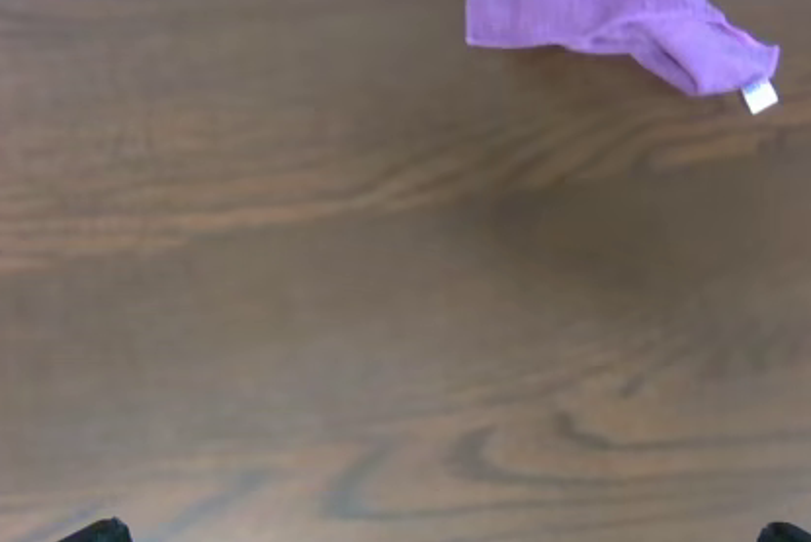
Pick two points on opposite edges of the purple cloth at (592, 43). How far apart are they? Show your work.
Physical size ≈ 24.6 cm
Opposite edges: (468, 43), (759, 43)
Size in the image = 759 - 468 = 291 px
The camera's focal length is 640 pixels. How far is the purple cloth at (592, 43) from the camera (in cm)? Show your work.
Distance from the camera = focal length * physical size / size in the image = 640 * 24.6 / 291 = 54.1 cm
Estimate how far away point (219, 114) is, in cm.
50.4
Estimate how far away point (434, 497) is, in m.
0.439
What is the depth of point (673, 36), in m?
0.505
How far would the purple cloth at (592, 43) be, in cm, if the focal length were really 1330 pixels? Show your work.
Distance from the camera = focal length * physical size / size in the image = 1330 * 24.6 / 291 = 112.4 cm
